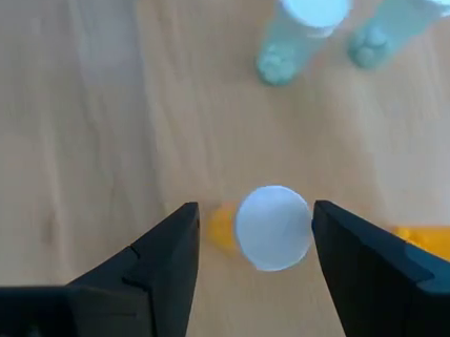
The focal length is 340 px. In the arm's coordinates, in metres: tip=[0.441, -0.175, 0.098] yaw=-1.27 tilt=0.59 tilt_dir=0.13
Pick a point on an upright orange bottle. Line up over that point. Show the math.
Upright orange bottle: pixel (270, 228)
Where the gripper would land: (263, 214)
Error right in the image ≈ 0.002 m
Error up in the image ≈ -0.005 m
Image right, in the arm's axes = (cos(yaw), sin(yaw)) = (cos(-1.27), sin(-1.27)) = (0.296, -0.955)
Image up, in the arm's axes = (-sin(yaw), cos(yaw)) = (0.955, 0.296)
Move = error right × image right + error up × image up = 0.002 × (0.296, -0.955) + (-0.005) × (0.955, 0.296) = (-0.004, -0.003) m
Target = tip + move = (0.441, -0.175) + (-0.004, -0.003) = (0.437, -0.178) m
Length of the move = √((-0.004)² + (-0.003)²) = 0.005 m
Lined up before the move (within 0.02 m)? 0.005 < 0.02, so yes
